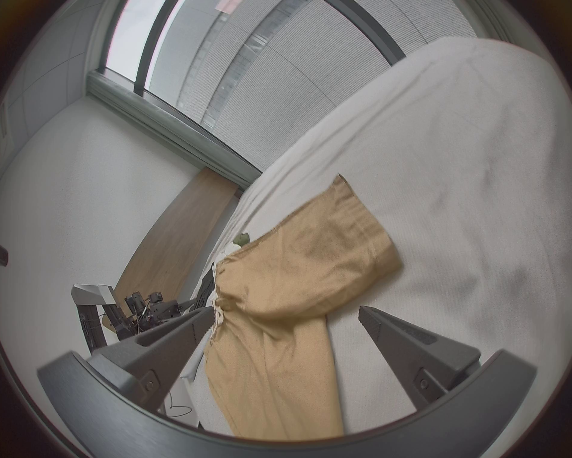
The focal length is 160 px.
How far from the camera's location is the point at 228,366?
24.8 centimetres

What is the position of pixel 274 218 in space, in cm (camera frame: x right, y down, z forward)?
(-3.5, -3.2, 48.6)

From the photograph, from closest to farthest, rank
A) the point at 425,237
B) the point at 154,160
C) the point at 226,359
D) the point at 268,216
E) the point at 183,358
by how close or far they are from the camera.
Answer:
1. the point at 183,358
2. the point at 425,237
3. the point at 226,359
4. the point at 268,216
5. the point at 154,160

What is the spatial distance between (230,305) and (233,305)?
0.020 metres

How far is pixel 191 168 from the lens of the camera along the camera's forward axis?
1317 millimetres

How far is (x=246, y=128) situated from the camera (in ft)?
3.738

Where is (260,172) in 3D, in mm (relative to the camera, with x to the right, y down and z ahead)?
(-234, -514, 1377)

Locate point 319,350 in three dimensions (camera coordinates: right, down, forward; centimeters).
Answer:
(3.5, 12.7, 13.6)

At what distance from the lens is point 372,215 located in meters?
0.193

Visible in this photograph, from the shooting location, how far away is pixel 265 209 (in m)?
0.612

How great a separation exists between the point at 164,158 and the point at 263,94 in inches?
41.54

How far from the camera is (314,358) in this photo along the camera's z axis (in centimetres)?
13.1

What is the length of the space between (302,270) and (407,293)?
0.163 m

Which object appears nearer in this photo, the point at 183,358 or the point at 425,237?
the point at 183,358

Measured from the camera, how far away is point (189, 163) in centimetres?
131.6

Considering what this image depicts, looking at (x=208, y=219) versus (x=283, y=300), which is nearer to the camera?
(x=283, y=300)

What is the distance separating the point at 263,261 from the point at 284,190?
0.289 m

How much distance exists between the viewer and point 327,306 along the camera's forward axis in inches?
6.31

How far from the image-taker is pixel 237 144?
4.152 feet

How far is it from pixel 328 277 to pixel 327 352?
8.3cm

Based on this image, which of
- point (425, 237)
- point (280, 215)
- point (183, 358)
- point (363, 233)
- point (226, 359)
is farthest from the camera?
point (280, 215)

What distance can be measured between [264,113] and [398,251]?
1293mm

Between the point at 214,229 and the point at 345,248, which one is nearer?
the point at 345,248
